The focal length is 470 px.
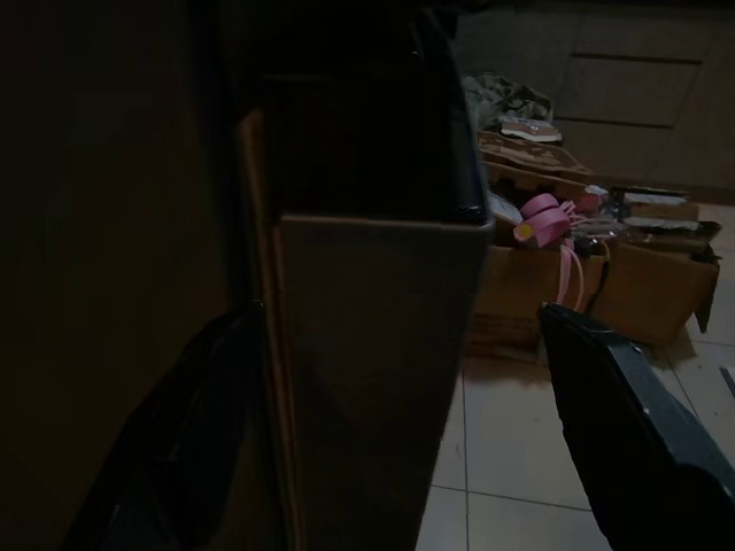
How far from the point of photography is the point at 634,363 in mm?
78

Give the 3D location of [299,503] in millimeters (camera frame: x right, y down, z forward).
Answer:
(-27, 84, 172)

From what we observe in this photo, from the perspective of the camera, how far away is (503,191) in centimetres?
107.6

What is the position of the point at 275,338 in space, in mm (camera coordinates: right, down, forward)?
(-25, 16, 120)

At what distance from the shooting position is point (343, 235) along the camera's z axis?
0.10 metres

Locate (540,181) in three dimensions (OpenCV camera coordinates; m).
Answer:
(0.381, -0.218, 1.040)

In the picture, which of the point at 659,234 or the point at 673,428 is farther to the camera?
the point at 659,234

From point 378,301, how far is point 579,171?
1062 millimetres

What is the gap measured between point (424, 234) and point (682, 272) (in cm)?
116.9

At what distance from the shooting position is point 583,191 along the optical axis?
1.04m

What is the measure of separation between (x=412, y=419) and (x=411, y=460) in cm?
2.2

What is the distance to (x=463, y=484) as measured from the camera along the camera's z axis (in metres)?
0.89

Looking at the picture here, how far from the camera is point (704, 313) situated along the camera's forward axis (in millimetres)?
1080

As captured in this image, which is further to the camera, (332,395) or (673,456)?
(332,395)

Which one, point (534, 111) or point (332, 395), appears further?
point (534, 111)

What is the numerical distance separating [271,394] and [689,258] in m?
1.19

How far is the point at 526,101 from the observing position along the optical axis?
57.09 inches

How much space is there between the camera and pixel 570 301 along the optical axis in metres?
0.97

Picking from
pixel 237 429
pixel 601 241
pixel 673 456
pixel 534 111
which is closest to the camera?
pixel 673 456

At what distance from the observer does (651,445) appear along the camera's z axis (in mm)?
66

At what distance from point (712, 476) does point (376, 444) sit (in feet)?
0.34

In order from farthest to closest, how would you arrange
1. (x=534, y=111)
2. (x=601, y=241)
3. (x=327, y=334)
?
1. (x=534, y=111)
2. (x=601, y=241)
3. (x=327, y=334)

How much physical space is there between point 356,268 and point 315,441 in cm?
7.3
